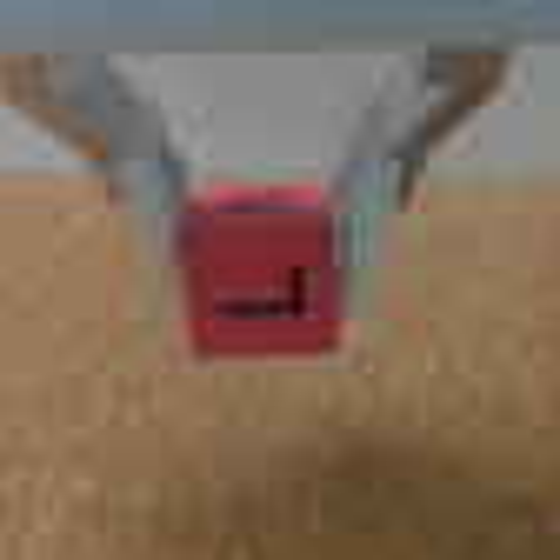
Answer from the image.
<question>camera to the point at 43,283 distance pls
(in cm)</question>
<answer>30.8cm.</answer>
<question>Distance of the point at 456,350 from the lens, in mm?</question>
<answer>283mm.</answer>
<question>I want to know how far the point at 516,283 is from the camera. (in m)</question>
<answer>0.312m.</answer>
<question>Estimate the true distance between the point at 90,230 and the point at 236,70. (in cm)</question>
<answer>10.4cm.</answer>
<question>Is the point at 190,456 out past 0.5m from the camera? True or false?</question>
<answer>False.</answer>
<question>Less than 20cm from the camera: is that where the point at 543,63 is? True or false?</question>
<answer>False.</answer>
